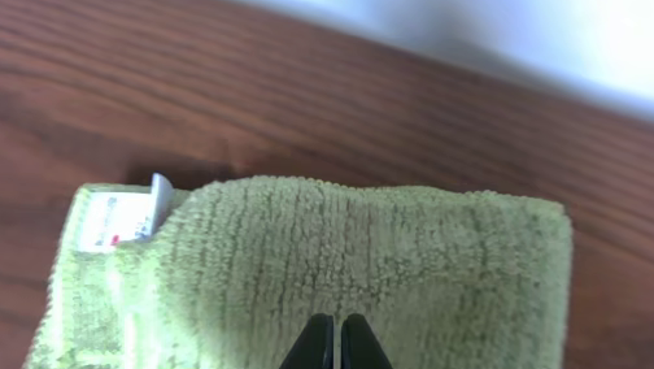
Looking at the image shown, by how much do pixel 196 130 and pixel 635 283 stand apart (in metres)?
0.193

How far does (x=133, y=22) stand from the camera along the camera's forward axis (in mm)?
197

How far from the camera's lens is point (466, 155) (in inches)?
7.13

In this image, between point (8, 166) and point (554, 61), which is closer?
point (8, 166)

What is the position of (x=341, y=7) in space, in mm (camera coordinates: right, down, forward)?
(7, -85, 203)

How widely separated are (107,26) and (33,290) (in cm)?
11.9

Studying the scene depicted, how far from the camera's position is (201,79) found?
190mm

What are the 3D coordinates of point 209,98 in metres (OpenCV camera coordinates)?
(-0.052, -0.038, 0.187)

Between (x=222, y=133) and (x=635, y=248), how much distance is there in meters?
0.180

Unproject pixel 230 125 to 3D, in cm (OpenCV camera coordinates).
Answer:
(-4.2, -2.6, 18.4)

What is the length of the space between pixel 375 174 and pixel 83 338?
4.69 inches

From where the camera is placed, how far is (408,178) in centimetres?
17.8

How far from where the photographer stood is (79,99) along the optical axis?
7.34 inches

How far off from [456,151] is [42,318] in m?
0.179

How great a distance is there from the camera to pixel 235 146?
7.12 inches

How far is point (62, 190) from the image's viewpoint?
0.575 ft

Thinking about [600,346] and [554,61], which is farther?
[554,61]

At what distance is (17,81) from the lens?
18.8 centimetres

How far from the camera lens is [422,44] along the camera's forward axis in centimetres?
20.0

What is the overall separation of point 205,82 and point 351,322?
0.140 metres
